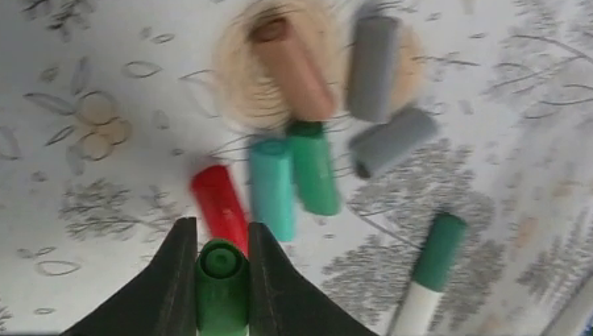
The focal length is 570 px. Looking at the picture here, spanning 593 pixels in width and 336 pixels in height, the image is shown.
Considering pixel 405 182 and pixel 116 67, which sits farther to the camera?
pixel 405 182

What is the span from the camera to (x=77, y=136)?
0.132 metres

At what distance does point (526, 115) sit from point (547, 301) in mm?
142

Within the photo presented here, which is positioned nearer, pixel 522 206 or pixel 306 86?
pixel 306 86

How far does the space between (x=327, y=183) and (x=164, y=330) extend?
10.1 cm

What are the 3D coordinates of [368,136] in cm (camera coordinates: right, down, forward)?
(2.3, -1.0, 18.9)

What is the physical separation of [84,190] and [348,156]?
0.087m

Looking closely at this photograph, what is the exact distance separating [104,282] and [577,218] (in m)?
0.250

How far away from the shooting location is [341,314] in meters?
0.088

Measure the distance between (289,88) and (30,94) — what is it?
2.63 inches

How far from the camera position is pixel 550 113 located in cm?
24.9

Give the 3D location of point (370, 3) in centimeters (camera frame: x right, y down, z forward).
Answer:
(2.1, -4.8, 16.7)

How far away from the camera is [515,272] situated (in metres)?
0.296

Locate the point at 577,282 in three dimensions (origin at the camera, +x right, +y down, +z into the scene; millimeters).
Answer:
(162, 67, 347)

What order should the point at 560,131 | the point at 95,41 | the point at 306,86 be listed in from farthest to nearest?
1. the point at 560,131
2. the point at 306,86
3. the point at 95,41

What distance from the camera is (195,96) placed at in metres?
0.147

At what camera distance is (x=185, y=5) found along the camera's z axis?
13.4 centimetres

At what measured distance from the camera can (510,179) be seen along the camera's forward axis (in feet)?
0.835

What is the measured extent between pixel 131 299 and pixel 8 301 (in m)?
0.071

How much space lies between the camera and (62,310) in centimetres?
15.1

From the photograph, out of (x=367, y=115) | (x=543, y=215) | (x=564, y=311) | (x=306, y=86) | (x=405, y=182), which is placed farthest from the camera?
(x=564, y=311)

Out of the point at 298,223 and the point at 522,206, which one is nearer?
the point at 298,223

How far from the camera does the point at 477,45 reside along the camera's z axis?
203 millimetres
